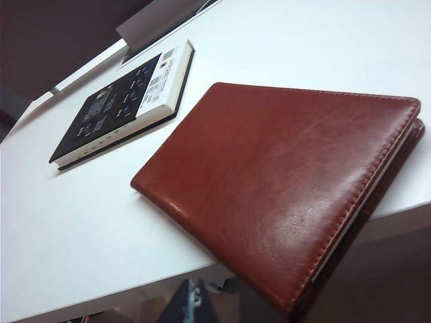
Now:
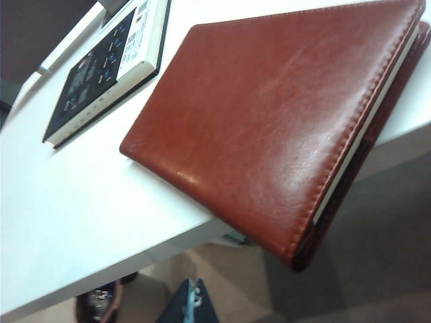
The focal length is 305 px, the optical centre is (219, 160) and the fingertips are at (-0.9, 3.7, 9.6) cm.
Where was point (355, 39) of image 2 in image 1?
[361, 125]
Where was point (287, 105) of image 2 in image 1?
[297, 171]
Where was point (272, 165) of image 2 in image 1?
[279, 223]
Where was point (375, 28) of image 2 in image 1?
[378, 119]
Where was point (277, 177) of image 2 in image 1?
[283, 235]
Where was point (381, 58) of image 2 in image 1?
[381, 146]
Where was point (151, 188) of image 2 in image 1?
[155, 226]
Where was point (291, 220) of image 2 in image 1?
[293, 276]
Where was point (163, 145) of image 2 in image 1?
[176, 187]
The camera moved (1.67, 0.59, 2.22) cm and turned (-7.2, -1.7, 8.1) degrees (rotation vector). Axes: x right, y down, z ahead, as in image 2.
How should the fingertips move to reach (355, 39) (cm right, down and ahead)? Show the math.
Same point in image 1: (361, 125)
Lens distortion: small
Corrected for the turn = (361, 125) rotated by (7.2, 1.7, -8.1) degrees = (367, 63)
Disparity in y = 63 - 39 = 24 px
Pixels from centre = 63 - 160 = -97 px
Depth = (focal length * move down - pixels from centre * move ahead) / disparity = (305 * 0.59 - (-97) * 2.22) / 24 = (179.95 - (-215.34)) / 24 = 395.29 / 24 = 16.5 cm
Right of the camera = (x - centre x) * depth / focal length = (355 - 219) * 16.5 / 305 = 7.4 cm
Down from the camera = (y - centre y) * depth / focal length = (39 - 160) * 16.5 / 305 = -6.5 cm
From the fingertips = (right, down, depth) - fingertips = (7.4, -6.5, 16.5) - (-0.9, 3.7, 9.6) = (8.3, -10.2, 6.9) cm
Between the fingers? no
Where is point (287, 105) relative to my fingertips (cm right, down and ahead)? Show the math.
Same point in image 1: (297, 171)
Lens distortion: small
Corrected for the turn = (297, 171) rotated by (7.2, 1.7, -8.1) degrees = (305, 121)
Disparity in x = 305 - 287 = 18 px
Pixels from centre = 305 - 219 = 86 px
Depth = (focal length * move right - pixels from centre * move ahead) / disparity = (305 * 1.67 - 86 * 2.22) / 18 = (509.35 - 190.92) / 18 = 318.43 / 18 = 17.7 cm
Right of the camera = (x - centre x) * depth / focal length = (287 - 219) * 17.7 / 305 = 3.9 cm
Down from the camera = (y - centre y) * depth / focal length = (105 - 160) * 17.7 / 305 = -3.2 cm
From the fingertips = (right, down, depth) - fingertips = (3.9, -3.2, 17.7) - (-0.9, 3.7, 9.6) = (4.8, -6.9, 8.1) cm
Between the fingers? no
